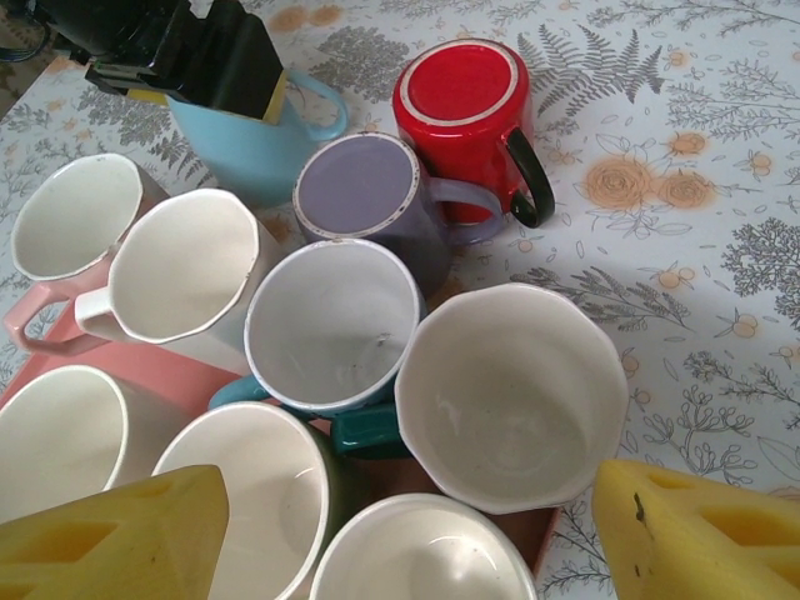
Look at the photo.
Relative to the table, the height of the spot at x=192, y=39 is 5.7 inches.
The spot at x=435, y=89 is 3.3 inches above the table.
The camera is 11.6 inches above the table.
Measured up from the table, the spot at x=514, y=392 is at 1.0 inches.
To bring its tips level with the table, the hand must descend 7.7 inches.
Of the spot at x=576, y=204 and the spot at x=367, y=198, the spot at x=576, y=204 is lower.
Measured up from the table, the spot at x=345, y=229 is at 3.4 inches.
